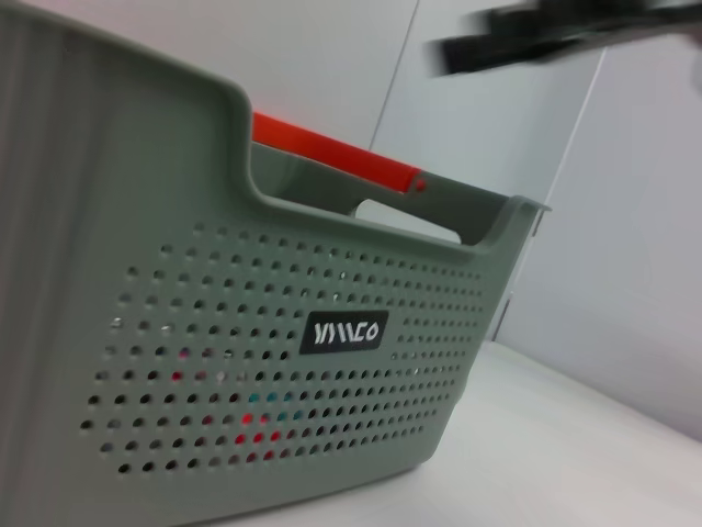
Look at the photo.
<question>From the camera, how far is the spot at (229, 270)? In m, please. Format: JSON</question>
<answer>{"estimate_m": 0.264}</answer>
<question>Which of the two, the spot at (579, 416) or the spot at (294, 499), is further from the camera? Format: JSON</question>
<answer>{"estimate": "spot at (579, 416)"}</answer>
<question>So which is further, the spot at (459, 505) or the spot at (125, 132)? Format: JSON</question>
<answer>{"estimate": "spot at (459, 505)"}</answer>
<question>Compare the depth of the spot at (646, 175) and the spot at (231, 172); which is closer to the camera? Format: JSON</question>
<answer>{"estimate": "spot at (231, 172)"}</answer>
